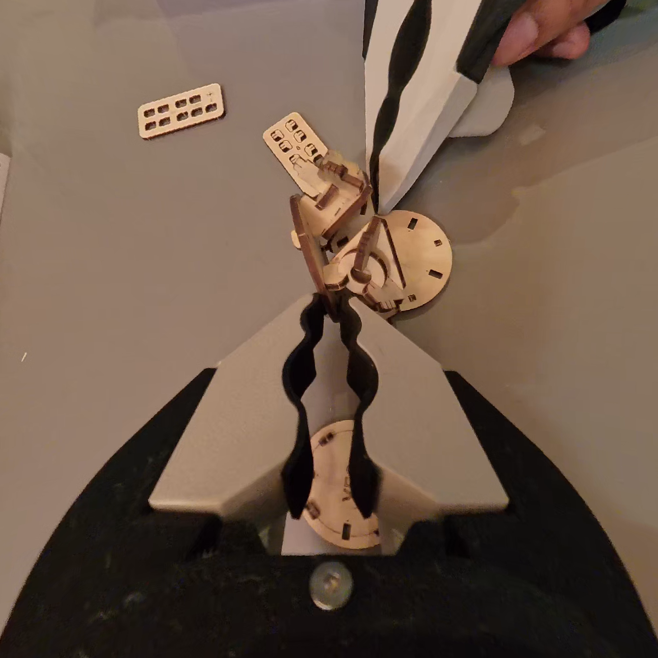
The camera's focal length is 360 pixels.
**Determine whether the surface at <34, 1> is positioned at a distance of less than 500 mm from the camera.**
Yes

**If I'm looking through this camera, how far away is the surface at <122, 393>?**
~189 mm

**which is nearer, the surface at <215, 4> or the surface at <505, 84>**
The surface at <505, 84>

**distance from camera to the surface at <181, 129>?**
~225 mm

**The surface at <134, 181> is how far from the camera?**
~222 mm

